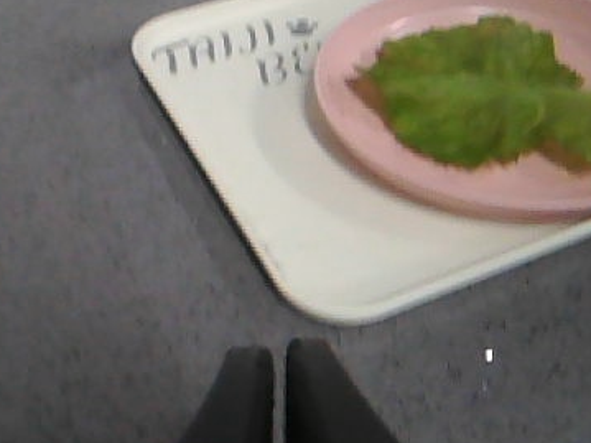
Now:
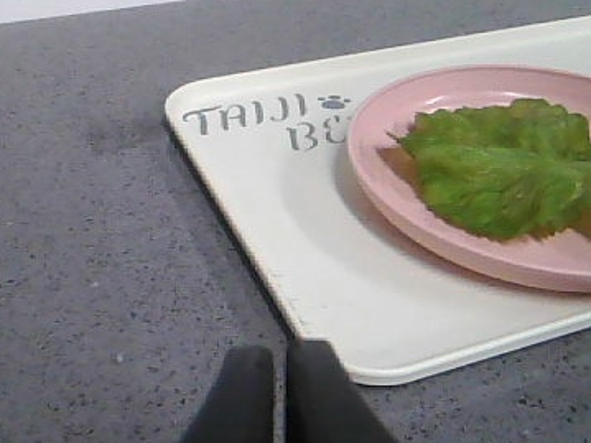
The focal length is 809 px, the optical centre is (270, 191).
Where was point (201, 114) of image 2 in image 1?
[169, 51]
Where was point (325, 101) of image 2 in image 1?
[293, 26]
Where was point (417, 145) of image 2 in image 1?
[384, 76]
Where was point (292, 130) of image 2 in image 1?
[261, 62]
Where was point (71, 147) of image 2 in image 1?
[43, 94]
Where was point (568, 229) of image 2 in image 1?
[532, 152]
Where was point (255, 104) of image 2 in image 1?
[223, 35]
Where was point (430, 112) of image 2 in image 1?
[397, 37]
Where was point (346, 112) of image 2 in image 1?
[315, 39]
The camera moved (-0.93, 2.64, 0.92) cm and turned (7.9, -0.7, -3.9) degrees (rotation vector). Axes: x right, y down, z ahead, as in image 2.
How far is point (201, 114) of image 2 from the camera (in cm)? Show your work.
Match in image 1: (169, 51)
Lens distortion: small
Corrected for the turn = (169, 51) rotated by (-7.9, 0.7, 3.9) degrees = (186, 158)
Parallax in y = 158 - 114 = 44 px
Pixels from centre = 158 - 191 = -33 px
Depth = (focal length × move down - pixels from centre × move ahead) / parallax = (809 × 2.64 - (-33) × 0.92) / 44 = (2135.76 - (-30.36)) / 44 = 2166.12 / 44 = 49.2 cm
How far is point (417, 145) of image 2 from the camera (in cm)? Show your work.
Match in image 1: (384, 76)
Lens distortion: small
Corrected for the turn = (384, 76) rotated by (-7.9, 0.7, 3.9) degrees = (397, 196)
Parallax in y = 196 - 145 = 51 px
Pixels from centre = 196 - 191 = 5 px
Depth = (focal length × move down - pixels from centre × move ahead) / parallax = (809 × 2.64 - 5 × 0.92) / 51 = (2135.76 - 4.6) / 51 = 2131.16 / 51 = 41.8 cm
